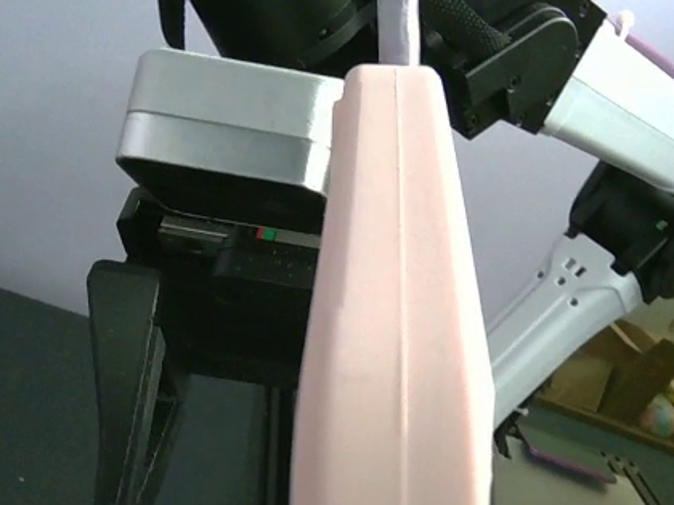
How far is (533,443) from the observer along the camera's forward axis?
837mm

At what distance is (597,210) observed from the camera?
1.447 feet

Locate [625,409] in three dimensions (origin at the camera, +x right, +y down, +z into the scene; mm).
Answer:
(1505, 818, 3132)

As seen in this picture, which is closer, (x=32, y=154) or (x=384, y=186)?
(x=384, y=186)

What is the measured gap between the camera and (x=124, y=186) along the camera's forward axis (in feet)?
2.253

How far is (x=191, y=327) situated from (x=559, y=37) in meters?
0.173

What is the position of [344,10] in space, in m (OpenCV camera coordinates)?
(0.003, -0.080, 0.216)

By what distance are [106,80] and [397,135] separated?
2.045 ft

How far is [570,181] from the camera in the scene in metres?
0.742

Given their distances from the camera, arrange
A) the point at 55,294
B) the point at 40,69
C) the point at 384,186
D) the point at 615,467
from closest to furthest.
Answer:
the point at 384,186, the point at 40,69, the point at 55,294, the point at 615,467

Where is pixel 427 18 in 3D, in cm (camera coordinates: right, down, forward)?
(3.4, -8.6, 23.8)

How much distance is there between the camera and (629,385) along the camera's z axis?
10.078 feet

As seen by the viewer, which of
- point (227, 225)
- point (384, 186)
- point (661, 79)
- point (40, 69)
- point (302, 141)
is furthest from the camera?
point (40, 69)

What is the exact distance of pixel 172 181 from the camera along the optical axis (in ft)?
0.457

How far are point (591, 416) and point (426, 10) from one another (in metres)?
3.269

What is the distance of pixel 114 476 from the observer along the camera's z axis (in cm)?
15.7

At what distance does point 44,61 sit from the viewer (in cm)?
63.5

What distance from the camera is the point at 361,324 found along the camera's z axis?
66 mm

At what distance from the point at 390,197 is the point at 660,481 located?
3268 millimetres

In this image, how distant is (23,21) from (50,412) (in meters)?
0.361

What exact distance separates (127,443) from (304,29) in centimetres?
13.7

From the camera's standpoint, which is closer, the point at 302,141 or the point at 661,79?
the point at 302,141

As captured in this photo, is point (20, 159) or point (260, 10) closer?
point (260, 10)
